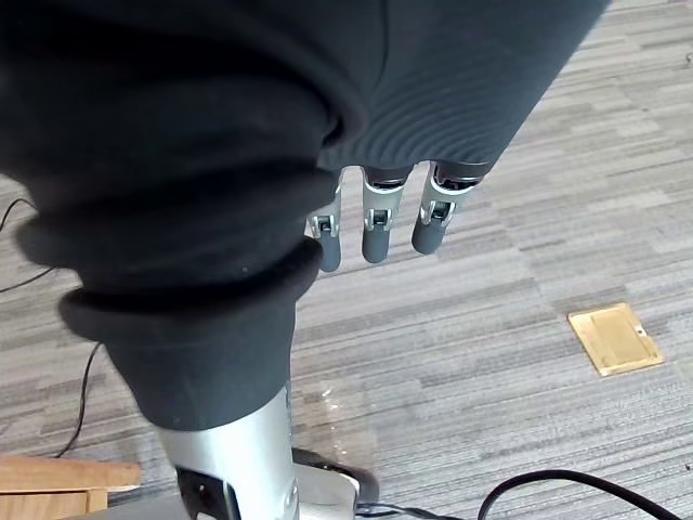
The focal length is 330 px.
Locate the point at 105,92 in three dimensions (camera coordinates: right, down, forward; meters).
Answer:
(-0.029, -0.023, 0.041)

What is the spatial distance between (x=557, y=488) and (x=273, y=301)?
60.8 cm

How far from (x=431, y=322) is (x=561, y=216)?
38.8 cm

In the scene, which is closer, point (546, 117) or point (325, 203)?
point (325, 203)

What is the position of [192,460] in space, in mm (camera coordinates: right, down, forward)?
(-36, 46, 80)

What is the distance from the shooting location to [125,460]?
0.54 metres

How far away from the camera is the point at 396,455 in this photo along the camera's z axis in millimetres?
503

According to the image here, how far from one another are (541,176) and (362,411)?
0.67 m

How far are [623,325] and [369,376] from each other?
456 mm

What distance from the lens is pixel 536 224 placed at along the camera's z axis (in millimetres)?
699

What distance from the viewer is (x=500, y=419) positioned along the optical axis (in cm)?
51.7

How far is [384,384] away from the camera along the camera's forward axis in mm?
555

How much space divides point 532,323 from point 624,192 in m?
0.41

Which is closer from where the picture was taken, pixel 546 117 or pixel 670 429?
pixel 670 429

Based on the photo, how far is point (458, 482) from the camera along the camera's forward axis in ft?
1.58

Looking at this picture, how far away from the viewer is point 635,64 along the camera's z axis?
0.93m

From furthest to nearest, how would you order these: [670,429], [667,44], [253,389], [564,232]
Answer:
[667,44] > [564,232] > [670,429] > [253,389]

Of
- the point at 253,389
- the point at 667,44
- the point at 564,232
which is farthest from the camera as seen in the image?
the point at 667,44

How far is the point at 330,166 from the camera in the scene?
80mm

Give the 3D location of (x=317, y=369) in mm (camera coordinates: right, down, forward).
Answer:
(-35, 170, 577)

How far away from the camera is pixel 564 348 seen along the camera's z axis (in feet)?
1.85

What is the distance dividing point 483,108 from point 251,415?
3.33 inches
